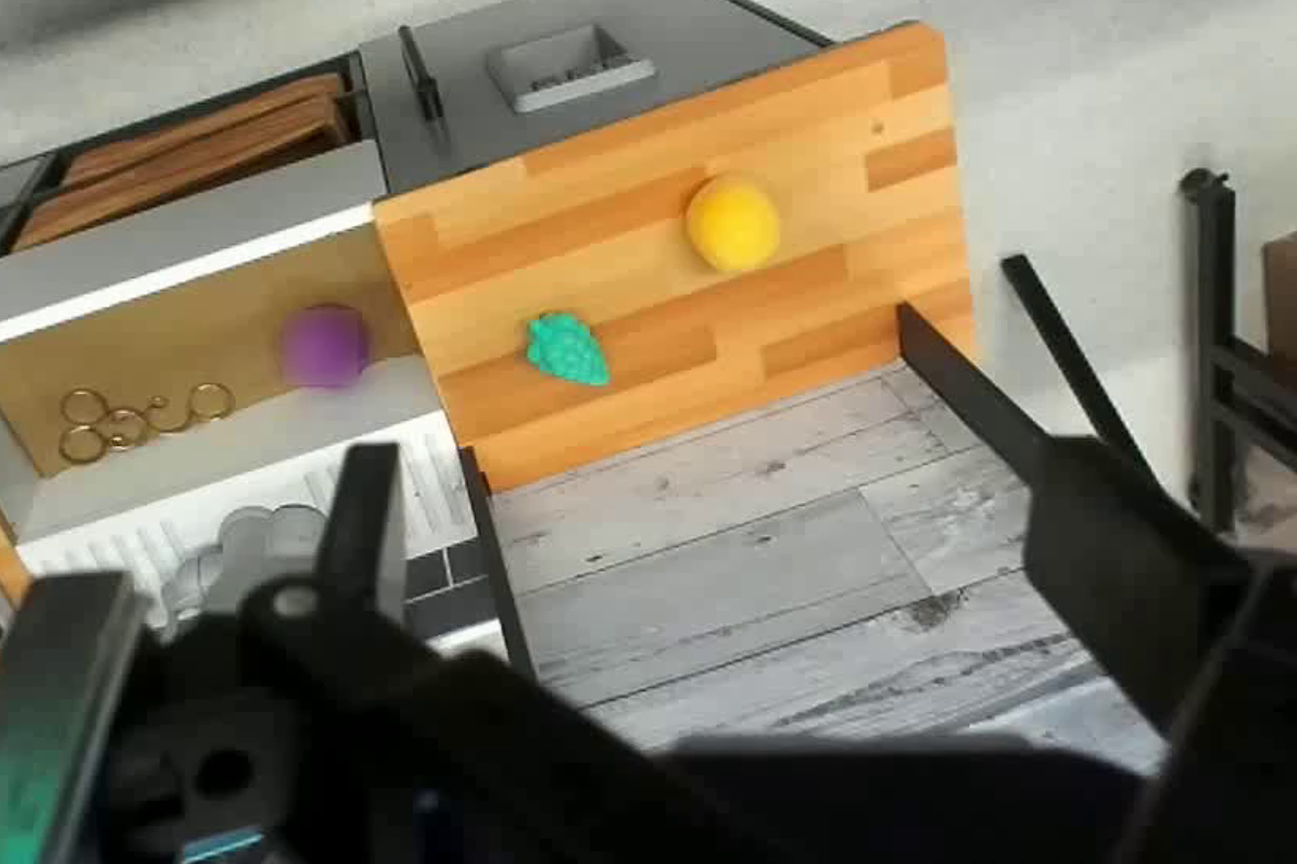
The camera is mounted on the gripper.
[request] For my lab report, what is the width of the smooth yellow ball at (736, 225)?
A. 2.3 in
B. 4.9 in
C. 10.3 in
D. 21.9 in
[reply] A
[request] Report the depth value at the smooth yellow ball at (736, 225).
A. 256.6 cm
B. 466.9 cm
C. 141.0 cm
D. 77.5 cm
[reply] D
